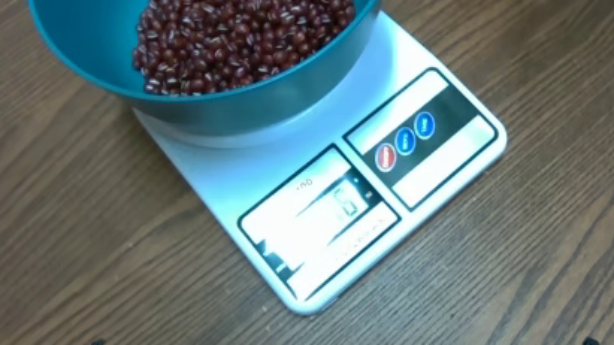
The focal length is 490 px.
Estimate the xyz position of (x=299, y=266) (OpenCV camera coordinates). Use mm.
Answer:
(-3, 48, 244)

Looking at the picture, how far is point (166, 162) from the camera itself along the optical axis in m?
0.299

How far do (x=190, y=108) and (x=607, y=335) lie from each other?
0.223 m

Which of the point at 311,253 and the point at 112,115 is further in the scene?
the point at 112,115

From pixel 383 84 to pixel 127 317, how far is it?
0.621 ft

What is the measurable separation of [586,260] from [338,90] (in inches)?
6.34

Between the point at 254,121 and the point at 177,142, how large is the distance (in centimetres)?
7.3

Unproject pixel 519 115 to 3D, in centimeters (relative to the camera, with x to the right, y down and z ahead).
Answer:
(12.4, -3.3, 27.8)

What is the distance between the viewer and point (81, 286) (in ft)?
0.903

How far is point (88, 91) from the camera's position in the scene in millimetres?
329

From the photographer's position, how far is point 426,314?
24.1 cm

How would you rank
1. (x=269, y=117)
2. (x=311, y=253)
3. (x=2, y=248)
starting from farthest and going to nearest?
1. (x=2, y=248)
2. (x=311, y=253)
3. (x=269, y=117)

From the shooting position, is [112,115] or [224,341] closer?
[224,341]

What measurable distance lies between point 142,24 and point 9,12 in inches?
6.01

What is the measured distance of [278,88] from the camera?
201 mm

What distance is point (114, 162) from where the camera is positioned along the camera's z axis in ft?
1.000

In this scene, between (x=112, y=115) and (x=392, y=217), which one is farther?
(x=112, y=115)

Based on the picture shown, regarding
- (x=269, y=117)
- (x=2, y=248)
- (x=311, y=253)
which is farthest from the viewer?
(x=2, y=248)

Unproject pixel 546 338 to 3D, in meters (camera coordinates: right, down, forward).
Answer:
(0.119, 0.083, 0.228)

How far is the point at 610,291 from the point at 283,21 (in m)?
0.216

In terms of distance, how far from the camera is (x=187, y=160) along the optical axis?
27.5 cm

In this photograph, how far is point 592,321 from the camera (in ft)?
0.746

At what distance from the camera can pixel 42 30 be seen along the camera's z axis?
0.214 meters
